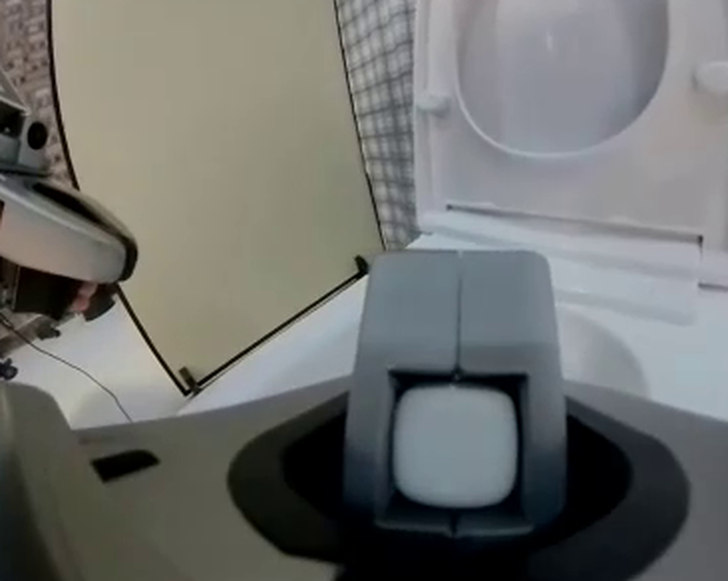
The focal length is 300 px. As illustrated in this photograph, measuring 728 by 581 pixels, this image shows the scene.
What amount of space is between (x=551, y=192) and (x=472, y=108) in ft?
0.44

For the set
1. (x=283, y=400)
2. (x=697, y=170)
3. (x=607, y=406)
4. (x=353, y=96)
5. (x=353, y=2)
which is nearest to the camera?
(x=607, y=406)

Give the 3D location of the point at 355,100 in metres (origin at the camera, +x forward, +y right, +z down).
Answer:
(0.962, -0.065, -0.675)

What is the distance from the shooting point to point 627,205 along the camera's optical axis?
19.3 centimetres

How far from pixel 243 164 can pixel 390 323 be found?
0.94 m

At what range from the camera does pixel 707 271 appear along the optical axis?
14.4 cm

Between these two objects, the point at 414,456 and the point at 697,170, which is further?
the point at 697,170

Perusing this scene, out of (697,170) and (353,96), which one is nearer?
(697,170)

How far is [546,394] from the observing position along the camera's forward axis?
0.07 meters

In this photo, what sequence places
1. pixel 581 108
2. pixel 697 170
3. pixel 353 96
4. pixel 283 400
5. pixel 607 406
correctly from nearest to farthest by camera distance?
pixel 607 406 → pixel 283 400 → pixel 697 170 → pixel 581 108 → pixel 353 96

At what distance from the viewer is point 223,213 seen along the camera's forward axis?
2.868 feet

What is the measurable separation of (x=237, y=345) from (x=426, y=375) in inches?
39.17

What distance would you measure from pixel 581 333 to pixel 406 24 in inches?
32.08

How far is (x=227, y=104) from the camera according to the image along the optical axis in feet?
2.54

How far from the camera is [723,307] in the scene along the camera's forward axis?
5.21 inches

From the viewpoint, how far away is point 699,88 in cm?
9.7

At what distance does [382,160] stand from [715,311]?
98.7 cm

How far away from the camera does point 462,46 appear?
0.824 ft

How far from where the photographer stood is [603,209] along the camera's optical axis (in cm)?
21.3

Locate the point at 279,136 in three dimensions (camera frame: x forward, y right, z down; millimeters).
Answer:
(896, -292, -473)

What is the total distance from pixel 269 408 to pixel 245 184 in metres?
0.93

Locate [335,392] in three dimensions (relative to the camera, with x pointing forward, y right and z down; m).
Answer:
(0.095, -0.009, 0.031)
